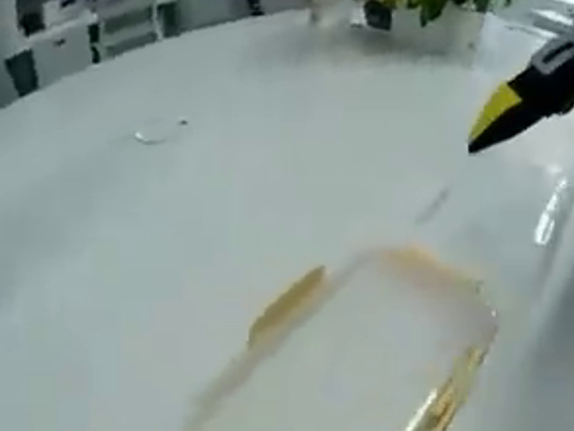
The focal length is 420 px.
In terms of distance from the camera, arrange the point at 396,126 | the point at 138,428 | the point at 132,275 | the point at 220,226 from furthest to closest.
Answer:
the point at 396,126
the point at 220,226
the point at 132,275
the point at 138,428

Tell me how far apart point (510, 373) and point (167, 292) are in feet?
0.734

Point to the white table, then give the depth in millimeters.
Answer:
[42, 259], 315 millimeters

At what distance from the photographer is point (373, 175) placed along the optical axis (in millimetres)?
375

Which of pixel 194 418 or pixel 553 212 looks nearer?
pixel 194 418

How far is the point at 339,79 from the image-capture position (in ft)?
2.041

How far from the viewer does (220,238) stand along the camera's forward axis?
0.314 meters

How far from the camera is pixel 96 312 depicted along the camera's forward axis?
261mm

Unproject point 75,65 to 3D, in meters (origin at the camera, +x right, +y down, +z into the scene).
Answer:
(-1.528, -1.108, 2.537)

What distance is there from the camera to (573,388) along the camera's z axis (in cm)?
18.2

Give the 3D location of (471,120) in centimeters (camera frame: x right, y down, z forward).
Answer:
(23.0, -13.1, 49.1)

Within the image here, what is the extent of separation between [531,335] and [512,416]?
0.206 ft

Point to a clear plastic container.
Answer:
[343, 396]

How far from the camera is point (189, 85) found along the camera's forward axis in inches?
25.42

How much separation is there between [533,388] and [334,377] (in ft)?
0.380

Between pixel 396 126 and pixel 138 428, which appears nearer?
pixel 138 428

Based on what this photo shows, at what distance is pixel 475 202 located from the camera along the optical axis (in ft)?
1.104

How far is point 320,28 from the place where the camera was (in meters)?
1.015

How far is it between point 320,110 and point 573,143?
33.9 centimetres
